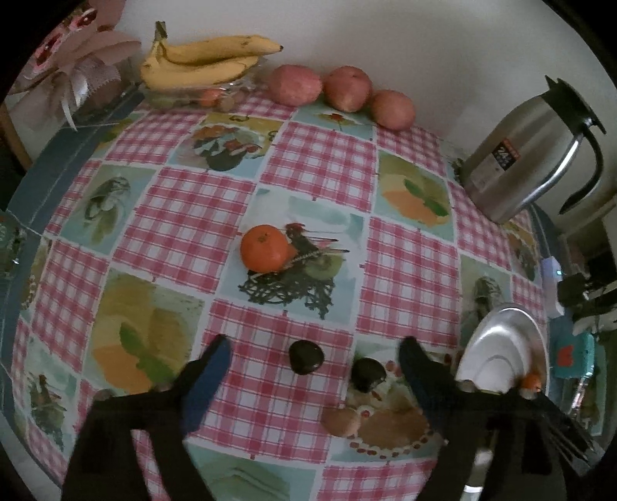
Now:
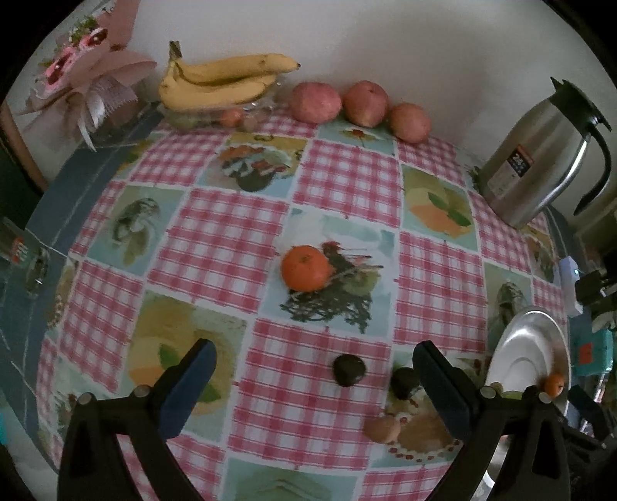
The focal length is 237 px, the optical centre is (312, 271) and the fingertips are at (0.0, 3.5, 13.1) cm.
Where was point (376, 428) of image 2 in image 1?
[335, 420]
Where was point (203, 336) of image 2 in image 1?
[161, 315]
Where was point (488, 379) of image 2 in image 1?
[458, 375]
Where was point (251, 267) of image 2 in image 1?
[212, 246]
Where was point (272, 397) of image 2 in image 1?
[227, 381]
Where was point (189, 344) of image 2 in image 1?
[148, 324]
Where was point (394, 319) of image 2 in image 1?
[358, 306]
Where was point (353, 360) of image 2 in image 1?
[310, 347]
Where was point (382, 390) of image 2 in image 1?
[342, 380]
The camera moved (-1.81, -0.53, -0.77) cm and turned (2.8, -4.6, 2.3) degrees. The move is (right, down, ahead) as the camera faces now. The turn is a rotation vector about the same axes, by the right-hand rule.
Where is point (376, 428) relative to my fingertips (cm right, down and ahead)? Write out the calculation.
In image 1: (335, 420)
Lens distortion: too large to triangulate
Depth ≈ 15.5 cm
Right of the camera ≈ 5.1 cm
Down from the camera ≈ 12.6 cm
Offset = (right, down, depth) - fingertips = (5.1, 12.6, 15.5) - (0.0, 3.5, 13.1) = (5.1, 9.1, 2.4) cm
Between the fingers? no
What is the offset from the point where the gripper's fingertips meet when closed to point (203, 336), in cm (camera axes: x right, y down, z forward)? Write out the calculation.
In image 1: (161, 315)
Lens distortion: too large to triangulate
Depth ≈ 18.6 cm
Right of the camera ≈ -9.6 cm
Down from the camera ≈ 5.7 cm
Offset = (right, down, depth) - fingertips = (-9.6, 5.7, 18.6) - (0.0, 3.5, 13.1) = (-9.6, 2.2, 5.5) cm
Between the fingers? no
